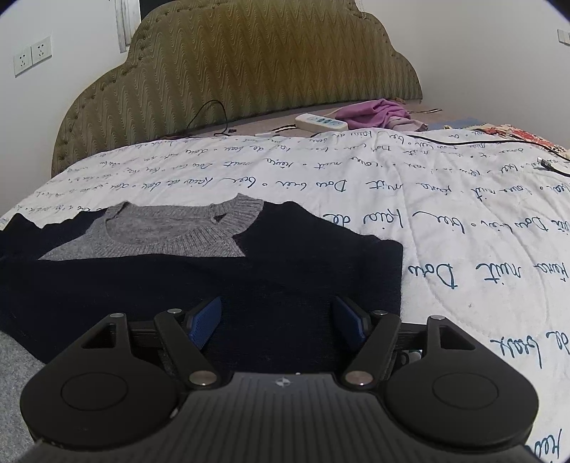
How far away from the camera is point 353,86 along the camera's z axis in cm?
113.2

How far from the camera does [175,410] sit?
0.045m

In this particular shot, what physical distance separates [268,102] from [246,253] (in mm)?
953

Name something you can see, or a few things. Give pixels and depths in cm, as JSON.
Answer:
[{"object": "navy sweater", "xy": [302, 263], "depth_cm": 16.8}, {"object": "padded olive headboard", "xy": [249, 64], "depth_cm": 83.6}]

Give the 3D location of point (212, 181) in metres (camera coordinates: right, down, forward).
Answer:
(-0.083, -0.068, 0.301)

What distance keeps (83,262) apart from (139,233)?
0.061 metres

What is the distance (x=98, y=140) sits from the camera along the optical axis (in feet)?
2.219

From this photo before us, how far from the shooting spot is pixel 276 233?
0.643 feet

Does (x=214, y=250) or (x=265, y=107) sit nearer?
(x=214, y=250)

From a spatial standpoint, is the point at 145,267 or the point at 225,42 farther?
the point at 225,42

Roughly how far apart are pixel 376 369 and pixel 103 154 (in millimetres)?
729

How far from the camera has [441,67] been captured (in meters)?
1.215

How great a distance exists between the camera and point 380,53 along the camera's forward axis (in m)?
1.117

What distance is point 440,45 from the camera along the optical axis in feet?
3.692

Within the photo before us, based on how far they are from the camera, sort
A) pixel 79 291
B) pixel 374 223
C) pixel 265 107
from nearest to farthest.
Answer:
pixel 79 291, pixel 374 223, pixel 265 107

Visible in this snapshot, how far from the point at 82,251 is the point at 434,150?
1.534 ft

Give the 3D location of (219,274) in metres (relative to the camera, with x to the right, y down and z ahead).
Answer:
(-0.038, 0.021, 0.157)

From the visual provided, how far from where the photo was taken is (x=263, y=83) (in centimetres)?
90.5
